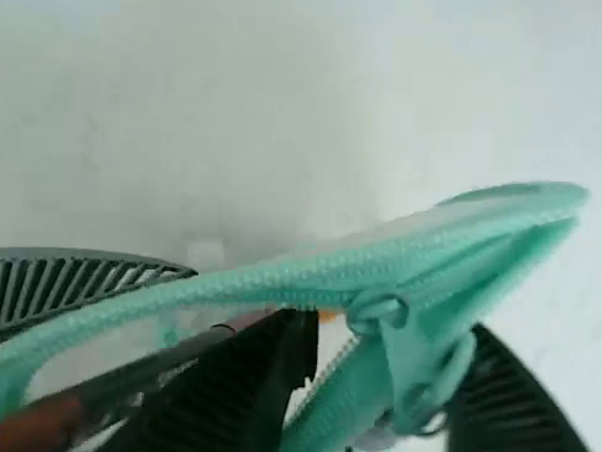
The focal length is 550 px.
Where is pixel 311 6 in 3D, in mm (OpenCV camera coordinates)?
(5, -110, 279)

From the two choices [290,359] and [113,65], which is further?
[113,65]

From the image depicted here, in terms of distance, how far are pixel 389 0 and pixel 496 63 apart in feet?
0.211

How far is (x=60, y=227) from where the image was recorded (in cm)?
28.1

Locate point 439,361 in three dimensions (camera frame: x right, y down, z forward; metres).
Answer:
(0.028, 0.028, 0.111)

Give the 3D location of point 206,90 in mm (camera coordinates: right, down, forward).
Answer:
(-47, -67, 280)

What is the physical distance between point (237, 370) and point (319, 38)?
213mm

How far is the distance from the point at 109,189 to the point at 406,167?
5.89 inches

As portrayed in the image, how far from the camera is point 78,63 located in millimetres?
277

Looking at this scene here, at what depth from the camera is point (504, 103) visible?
0.938 ft

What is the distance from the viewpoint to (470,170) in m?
0.287

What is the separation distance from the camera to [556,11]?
0.931 ft

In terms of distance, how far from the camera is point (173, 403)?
0.097m

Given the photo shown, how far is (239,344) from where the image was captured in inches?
4.58

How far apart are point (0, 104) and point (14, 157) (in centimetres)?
2.5

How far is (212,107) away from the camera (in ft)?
0.919

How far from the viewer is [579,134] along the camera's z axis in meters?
0.288

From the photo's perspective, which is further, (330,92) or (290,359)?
(330,92)

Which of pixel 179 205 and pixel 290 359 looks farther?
pixel 179 205

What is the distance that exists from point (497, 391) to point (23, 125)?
259mm

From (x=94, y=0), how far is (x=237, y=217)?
0.404 ft
